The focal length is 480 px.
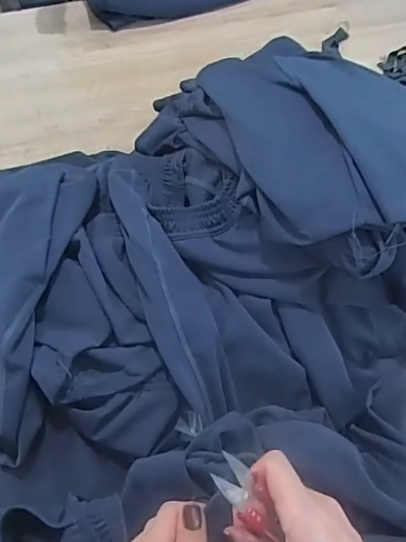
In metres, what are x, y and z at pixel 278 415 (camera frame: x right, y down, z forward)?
(0.073, 0.139, 0.458)

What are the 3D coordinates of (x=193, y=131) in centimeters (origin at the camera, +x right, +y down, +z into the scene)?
(-1.0, -15.8, 55.2)

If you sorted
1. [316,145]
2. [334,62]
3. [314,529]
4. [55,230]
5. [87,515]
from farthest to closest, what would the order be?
[334,62]
[55,230]
[316,145]
[87,515]
[314,529]

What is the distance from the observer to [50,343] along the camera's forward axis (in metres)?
0.465

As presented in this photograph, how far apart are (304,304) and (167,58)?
59.5 cm

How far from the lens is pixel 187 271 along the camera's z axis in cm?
48.8

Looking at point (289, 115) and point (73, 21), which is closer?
point (289, 115)

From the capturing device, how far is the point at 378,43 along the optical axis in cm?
86.0

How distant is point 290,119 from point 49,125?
0.479 meters

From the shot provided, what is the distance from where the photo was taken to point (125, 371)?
463 millimetres

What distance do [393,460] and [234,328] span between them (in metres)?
0.187

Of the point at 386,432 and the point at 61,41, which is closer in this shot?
the point at 386,432

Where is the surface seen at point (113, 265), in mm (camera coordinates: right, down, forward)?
(-91, -6, 498)

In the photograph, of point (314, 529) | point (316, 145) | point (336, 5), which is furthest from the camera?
point (336, 5)

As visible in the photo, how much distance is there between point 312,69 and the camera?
539mm

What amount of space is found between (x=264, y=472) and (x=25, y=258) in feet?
1.048

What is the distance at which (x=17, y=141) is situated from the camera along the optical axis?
0.790 metres

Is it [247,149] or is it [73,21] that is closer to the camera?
[247,149]

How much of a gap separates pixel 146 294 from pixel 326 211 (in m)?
0.188

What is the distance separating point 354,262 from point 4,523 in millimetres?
371

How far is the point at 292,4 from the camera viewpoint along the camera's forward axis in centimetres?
94.1

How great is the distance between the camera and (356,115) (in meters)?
0.469

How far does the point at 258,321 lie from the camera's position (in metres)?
0.483
